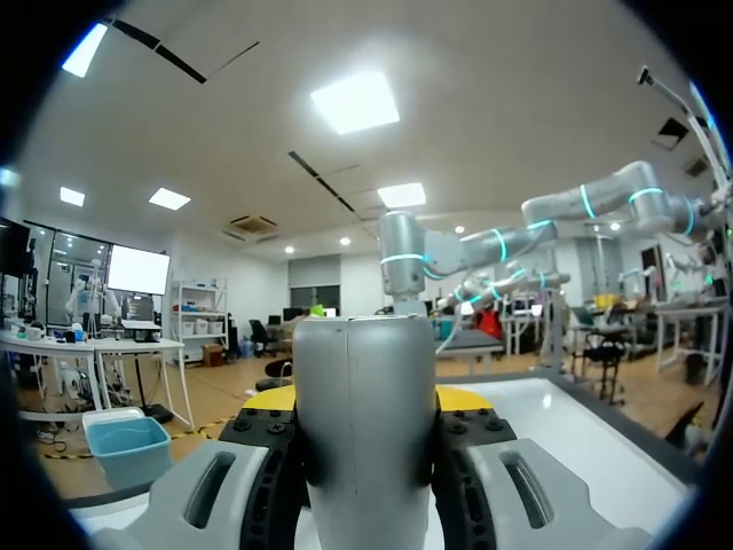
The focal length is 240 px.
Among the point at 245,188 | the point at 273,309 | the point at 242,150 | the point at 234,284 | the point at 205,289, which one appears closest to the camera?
the point at 242,150

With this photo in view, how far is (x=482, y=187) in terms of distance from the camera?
295.8 cm

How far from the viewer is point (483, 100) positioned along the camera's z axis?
1.456m

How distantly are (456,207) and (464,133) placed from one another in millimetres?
1801

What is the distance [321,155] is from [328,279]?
3.515m

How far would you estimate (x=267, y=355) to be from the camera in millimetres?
4924

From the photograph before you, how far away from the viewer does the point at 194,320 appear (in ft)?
12.010

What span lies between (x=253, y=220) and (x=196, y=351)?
2687 millimetres

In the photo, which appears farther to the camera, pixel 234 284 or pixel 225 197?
pixel 234 284

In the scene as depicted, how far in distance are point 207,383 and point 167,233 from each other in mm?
3135

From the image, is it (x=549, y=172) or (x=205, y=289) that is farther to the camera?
(x=205, y=289)

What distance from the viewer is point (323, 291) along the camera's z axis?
5.532 m

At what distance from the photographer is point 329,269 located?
5561 mm

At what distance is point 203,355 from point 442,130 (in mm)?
4945

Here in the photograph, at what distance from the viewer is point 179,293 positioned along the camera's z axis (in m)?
3.212

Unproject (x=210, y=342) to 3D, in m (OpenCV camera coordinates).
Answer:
(-3.201, 1.156, 3.928)

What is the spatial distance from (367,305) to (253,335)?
266.6cm

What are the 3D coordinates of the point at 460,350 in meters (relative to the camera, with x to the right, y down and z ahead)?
(0.551, 0.412, 1.397)

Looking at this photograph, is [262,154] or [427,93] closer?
[427,93]

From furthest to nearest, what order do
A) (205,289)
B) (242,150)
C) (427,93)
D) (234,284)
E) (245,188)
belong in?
(234,284) > (205,289) > (245,188) > (242,150) > (427,93)

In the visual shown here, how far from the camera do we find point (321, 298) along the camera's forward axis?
5.523 m

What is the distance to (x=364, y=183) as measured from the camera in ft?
9.749

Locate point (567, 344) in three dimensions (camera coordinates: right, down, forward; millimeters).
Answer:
(3299, 1027, 3022)
